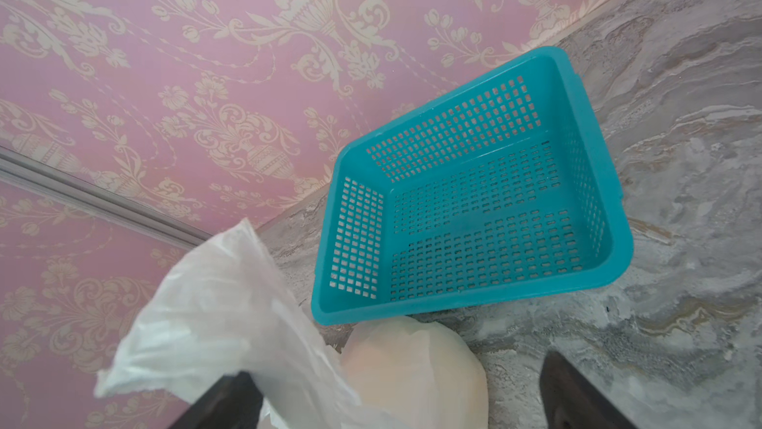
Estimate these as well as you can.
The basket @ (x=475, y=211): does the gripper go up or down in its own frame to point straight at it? down
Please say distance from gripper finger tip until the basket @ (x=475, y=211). 0.394 meters
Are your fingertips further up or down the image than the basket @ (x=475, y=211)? down
